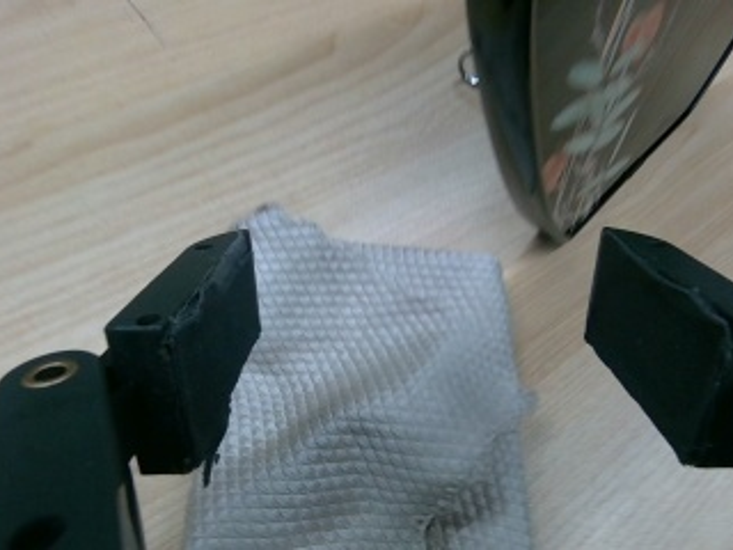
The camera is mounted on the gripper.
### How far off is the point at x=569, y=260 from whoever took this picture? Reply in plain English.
Close to 17.2cm.

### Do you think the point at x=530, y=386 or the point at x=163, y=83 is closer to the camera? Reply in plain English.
the point at x=530, y=386

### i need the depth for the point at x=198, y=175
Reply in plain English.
18.5cm, roughly.

